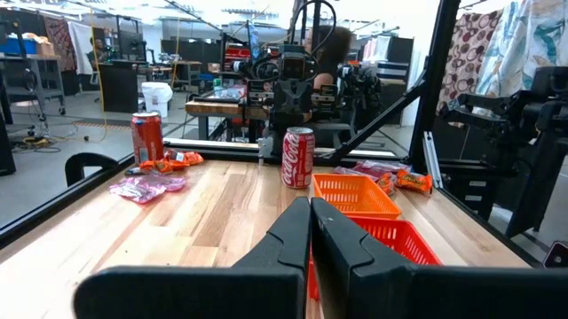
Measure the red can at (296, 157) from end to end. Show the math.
Actual size ≈ 12.7 cm
Edge pixels: (294, 187), (300, 127)
Size in pixels = √((300 − 294)² + (187 − 127)²) = 60 px
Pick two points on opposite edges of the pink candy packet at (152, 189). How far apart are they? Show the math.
Actual size ≈ 12.8 cm
Edge pixels: (109, 189), (177, 189)
Size in pixels = 177 − 109 = 68 px
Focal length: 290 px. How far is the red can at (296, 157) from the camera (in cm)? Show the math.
Depth = focal length × actual size ÷ size in pixels = 290 × 12.7 ÷ 60 = 61.4 cm
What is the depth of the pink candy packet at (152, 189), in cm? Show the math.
Depth = focal length × actual size ÷ size in pixels = 290 × 12.8 ÷ 68 = 54.6 cm
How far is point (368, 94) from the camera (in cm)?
192.5
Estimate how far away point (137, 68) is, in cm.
492.9
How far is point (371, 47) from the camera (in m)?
4.41
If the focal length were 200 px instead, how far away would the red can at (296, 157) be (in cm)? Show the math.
Depth = focal length × actual size ÷ size in pixels = 200 × 12.7 ÷ 60 = 42.3 cm
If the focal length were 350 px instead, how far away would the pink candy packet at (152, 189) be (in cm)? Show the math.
Depth = focal length × actual size ÷ size in pixels = 350 × 12.8 ÷ 68 = 65.9 cm
